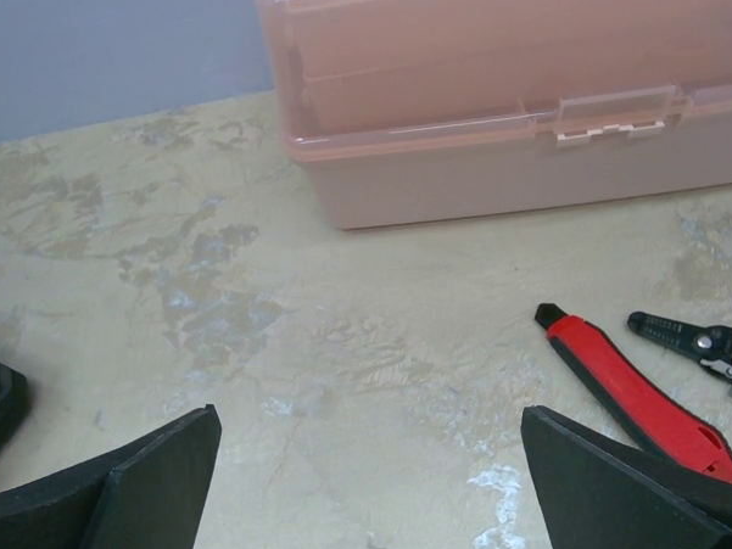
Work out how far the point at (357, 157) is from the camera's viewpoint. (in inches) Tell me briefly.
It's roughly 14.0in from the lens.
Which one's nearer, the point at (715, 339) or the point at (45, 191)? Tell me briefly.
The point at (715, 339).
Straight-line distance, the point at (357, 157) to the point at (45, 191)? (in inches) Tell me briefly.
14.2in
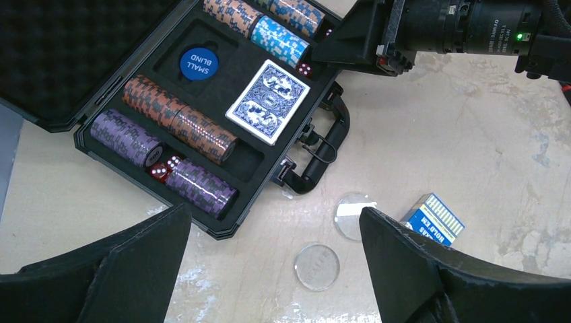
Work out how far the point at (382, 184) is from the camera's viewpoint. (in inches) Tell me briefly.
It's roughly 16.4in from the lens.
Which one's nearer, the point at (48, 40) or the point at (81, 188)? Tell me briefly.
The point at (48, 40).
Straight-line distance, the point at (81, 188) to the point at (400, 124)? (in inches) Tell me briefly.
17.5in
